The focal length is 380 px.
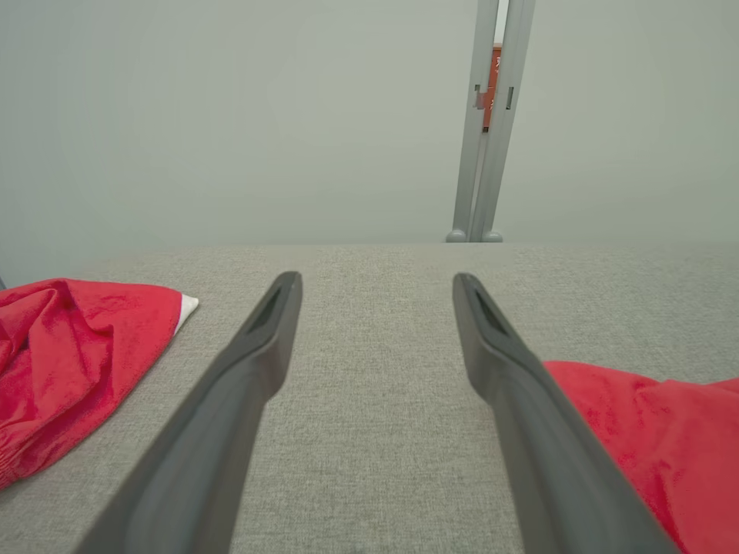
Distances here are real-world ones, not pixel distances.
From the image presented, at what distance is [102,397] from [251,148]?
1.683 feet

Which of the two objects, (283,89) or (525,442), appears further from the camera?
(283,89)

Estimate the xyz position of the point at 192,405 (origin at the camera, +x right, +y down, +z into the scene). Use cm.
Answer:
(-3.1, 2.2, 6.6)

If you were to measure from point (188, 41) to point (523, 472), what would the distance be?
702 mm

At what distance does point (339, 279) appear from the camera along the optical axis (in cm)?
35.0

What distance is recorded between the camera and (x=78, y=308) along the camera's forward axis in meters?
0.285

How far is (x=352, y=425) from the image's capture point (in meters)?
0.220

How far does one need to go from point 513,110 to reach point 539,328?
46.0 centimetres

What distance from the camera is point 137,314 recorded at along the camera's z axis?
0.906ft

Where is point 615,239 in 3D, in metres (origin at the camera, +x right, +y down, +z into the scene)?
(0.485, -0.075, 0.732)

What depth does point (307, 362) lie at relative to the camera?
0.260 metres

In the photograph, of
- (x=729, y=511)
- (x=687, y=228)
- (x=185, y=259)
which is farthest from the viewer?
(x=687, y=228)

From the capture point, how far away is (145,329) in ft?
0.881

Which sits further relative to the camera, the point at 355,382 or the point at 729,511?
the point at 355,382

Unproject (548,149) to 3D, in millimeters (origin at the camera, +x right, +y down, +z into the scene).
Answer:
(310, -221, 638)

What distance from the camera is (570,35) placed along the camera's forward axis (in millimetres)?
544

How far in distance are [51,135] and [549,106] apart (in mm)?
852

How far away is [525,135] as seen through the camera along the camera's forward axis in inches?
24.65

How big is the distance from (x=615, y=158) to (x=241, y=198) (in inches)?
26.49

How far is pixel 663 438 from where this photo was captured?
190mm

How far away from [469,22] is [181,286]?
54.6cm

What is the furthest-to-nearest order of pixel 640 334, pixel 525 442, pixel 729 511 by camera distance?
pixel 640 334, pixel 729 511, pixel 525 442

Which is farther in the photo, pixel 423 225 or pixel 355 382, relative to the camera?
pixel 423 225
